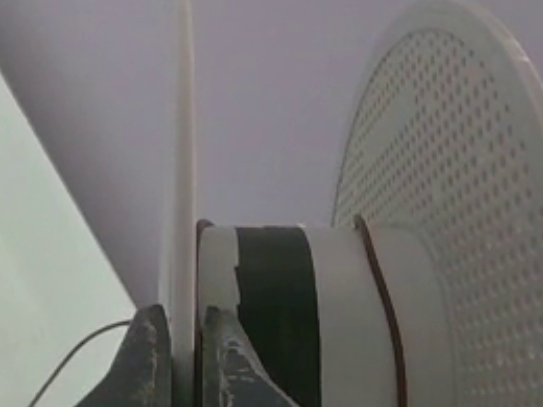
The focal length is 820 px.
**Question:** Now determine: the surface at x=460, y=182 or the surface at x=63, y=324, which is farther from the camera?
**Answer:** surface at x=63, y=324

**Question:** Give me the range from the camera to the surface at x=266, y=13. Give it in cm. Digits only.
**Answer:** 88.8

**Question:** Tell me the distance from the camera to the surface at x=445, y=387. Give it in cm. Digits only.
**Answer:** 20.0

**Question:** Find which of the surface at x=11, y=230 and the surface at x=264, y=201 lies farther from the camera.
**Answer:** surface at x=264, y=201

**Question:** What's the depth to the surface at x=456, y=297? Give it in cm. Digits only.
**Answer:** 19.9

**Question:** How far from the surface at x=445, y=387 is the surface at x=63, y=324? Give it in cm. Digits only.
**Answer:** 65.8

**Question:** Could you work out the distance between the surface at x=266, y=13 and the surface at x=264, y=201? Give it in cm. Digits only.
**Answer:** 20.8

**Question:** How much is the distance from the surface at x=11, y=230 to the surface at x=456, y=297? Give it in cm. Digits only.
**Answer:** 67.2

